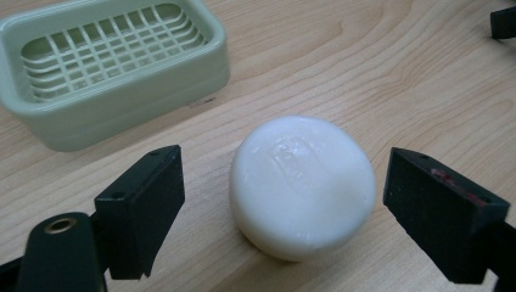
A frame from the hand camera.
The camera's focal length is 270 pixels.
[request] need width of the round white soap bar
Measure in cm.
[reply] 6.0
[request] Next: the round white soap bar or the pale green soap dish, which is closer to the camera?
[reply] round white soap bar
